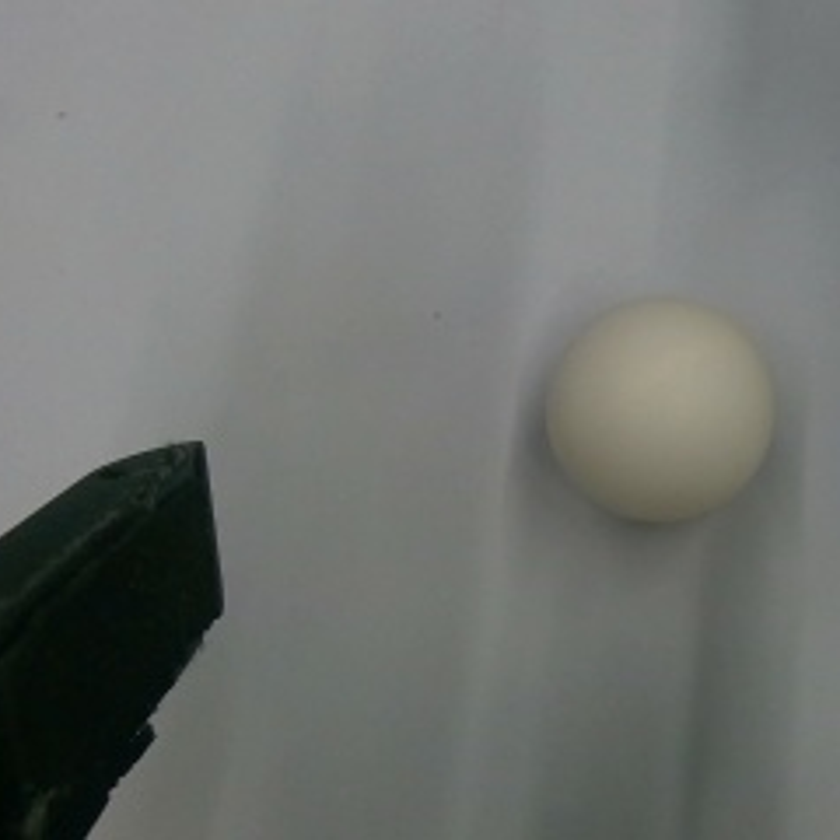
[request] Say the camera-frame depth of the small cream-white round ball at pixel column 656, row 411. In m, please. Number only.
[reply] 0.124
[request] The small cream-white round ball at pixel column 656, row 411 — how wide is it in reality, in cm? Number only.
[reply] 4.0
